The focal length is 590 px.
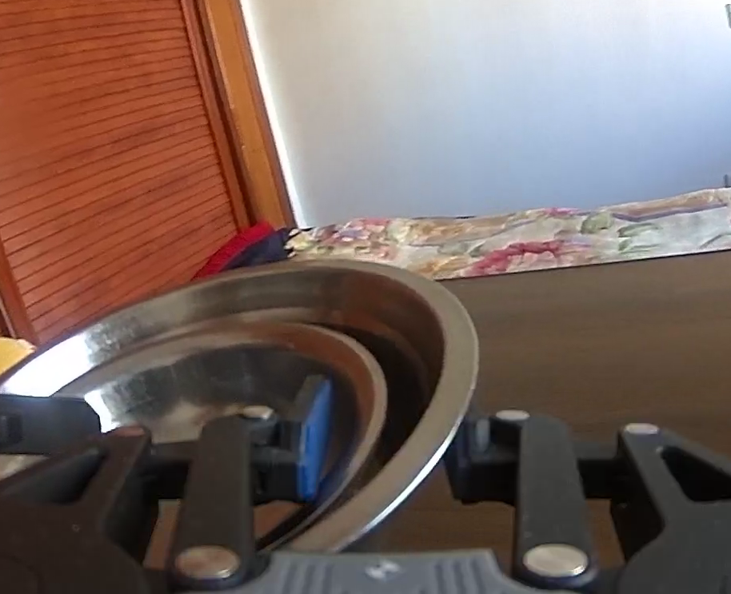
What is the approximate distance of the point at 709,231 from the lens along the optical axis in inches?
42.68

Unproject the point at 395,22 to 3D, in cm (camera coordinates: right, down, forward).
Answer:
(11.0, -104.9, 210.6)

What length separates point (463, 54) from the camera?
2.051m

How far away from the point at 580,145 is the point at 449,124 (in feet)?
1.666

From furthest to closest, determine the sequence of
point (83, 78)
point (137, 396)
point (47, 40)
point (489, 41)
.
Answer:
point (489, 41) → point (83, 78) → point (47, 40) → point (137, 396)

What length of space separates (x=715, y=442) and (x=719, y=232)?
3.373 feet

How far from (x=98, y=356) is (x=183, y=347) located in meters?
0.036

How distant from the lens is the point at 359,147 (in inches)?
94.07

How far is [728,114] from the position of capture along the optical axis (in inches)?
67.43

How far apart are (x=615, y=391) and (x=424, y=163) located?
2082 mm

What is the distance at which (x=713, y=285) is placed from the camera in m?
0.365

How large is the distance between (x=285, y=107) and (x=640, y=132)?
1.466 meters

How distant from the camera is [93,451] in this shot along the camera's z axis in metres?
0.084

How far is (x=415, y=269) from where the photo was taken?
132.9 centimetres

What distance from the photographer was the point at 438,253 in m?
1.385

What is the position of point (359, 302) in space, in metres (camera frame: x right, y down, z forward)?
(-0.002, 0.002, 0.195)

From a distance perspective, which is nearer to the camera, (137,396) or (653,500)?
(653,500)

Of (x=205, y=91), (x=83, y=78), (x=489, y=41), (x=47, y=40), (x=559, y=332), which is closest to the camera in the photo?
(x=559, y=332)

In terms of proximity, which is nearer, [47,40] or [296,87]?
[47,40]

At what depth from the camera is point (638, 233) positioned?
1.185 m

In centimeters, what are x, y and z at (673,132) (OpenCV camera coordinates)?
(108.4, -56.5, 182.9)

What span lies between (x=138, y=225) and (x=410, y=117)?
134.4 cm

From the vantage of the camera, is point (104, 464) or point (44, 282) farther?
point (44, 282)
